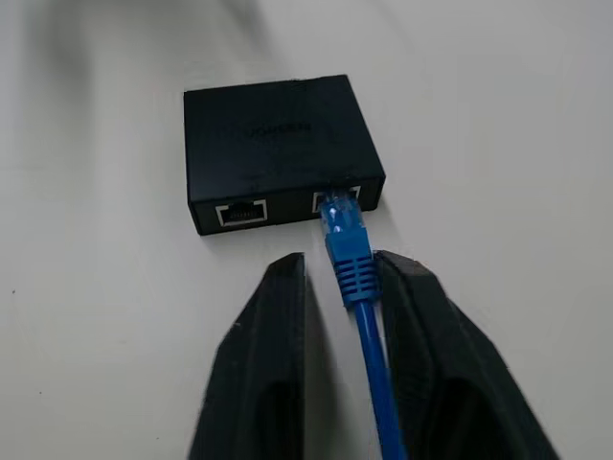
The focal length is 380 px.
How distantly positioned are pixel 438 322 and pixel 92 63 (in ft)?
0.52

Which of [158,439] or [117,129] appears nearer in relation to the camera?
[158,439]

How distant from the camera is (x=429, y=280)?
0.07m

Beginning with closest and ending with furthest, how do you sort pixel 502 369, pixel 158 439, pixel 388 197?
pixel 502 369 → pixel 158 439 → pixel 388 197

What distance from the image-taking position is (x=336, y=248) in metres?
0.10

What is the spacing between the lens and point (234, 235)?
0.11 m

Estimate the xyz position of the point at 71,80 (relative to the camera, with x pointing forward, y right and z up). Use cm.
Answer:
(14.5, -8.9, 5.8)

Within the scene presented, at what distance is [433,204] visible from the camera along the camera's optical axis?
0.12 meters

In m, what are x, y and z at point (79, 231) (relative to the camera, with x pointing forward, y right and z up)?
(0.114, -0.067, -0.001)

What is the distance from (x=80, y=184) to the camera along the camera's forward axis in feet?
0.40

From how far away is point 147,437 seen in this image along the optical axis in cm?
8.9

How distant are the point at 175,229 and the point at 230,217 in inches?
0.77

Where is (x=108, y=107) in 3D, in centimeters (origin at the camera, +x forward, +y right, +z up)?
(13.8, -7.1, 4.5)

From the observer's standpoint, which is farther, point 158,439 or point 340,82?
point 340,82

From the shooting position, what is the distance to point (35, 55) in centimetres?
15.1

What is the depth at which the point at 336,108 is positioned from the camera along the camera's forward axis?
118mm

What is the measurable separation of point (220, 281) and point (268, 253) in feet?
0.05

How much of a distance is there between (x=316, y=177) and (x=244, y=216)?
2.3cm

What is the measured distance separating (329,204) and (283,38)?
9.4 centimetres

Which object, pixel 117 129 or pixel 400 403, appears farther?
pixel 117 129

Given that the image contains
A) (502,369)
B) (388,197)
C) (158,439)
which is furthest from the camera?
(388,197)

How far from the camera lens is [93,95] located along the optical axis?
0.14 meters

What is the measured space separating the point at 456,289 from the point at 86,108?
0.14 metres
